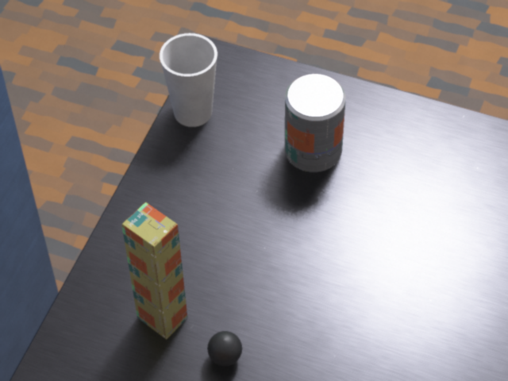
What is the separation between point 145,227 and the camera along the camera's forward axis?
1368 millimetres

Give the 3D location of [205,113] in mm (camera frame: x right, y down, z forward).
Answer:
(-63, -100, 1680)

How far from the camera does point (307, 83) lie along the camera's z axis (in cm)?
159.2

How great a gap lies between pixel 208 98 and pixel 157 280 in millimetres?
333

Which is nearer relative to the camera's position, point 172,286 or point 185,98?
point 172,286

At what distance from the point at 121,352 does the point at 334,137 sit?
0.370m

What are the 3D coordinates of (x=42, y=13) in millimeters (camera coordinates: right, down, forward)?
(-498, -418, 3067)

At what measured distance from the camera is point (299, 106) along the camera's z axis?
61.83 inches

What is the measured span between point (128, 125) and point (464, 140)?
4.289 ft

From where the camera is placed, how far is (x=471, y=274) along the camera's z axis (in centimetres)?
155.6

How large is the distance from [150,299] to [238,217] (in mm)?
199

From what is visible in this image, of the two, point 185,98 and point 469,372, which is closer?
point 469,372

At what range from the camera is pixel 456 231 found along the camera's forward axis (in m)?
1.593

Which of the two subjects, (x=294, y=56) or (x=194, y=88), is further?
(x=294, y=56)

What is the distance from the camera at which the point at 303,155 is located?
162.1 cm

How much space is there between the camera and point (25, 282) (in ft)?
7.917

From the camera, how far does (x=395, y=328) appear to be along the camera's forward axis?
1.513 metres
